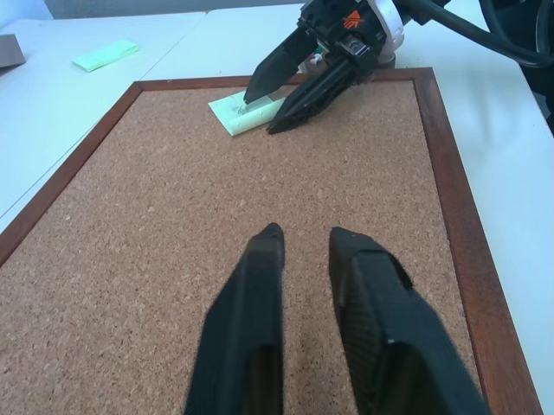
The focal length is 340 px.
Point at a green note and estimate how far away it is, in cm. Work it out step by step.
Position in the image: (112, 52)
Edges: (79, 66), (134, 43)
Size in pixels = sqrt((134 - 79)^2 + (66 - 43)^2) = 60 px
Real size ≈ 8.3 cm
Distance from the camera = focal length * real size / size in pixels = 340 * 8.3 / 60 = 47.0 cm
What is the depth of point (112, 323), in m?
0.17
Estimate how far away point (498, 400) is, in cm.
12.8
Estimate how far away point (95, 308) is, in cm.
17.6
